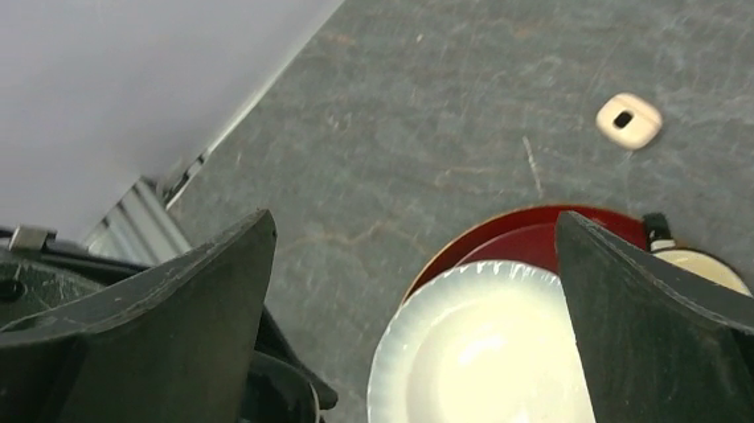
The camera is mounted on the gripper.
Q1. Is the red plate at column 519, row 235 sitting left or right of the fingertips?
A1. right

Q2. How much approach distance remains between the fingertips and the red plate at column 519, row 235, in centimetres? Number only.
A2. 16.8

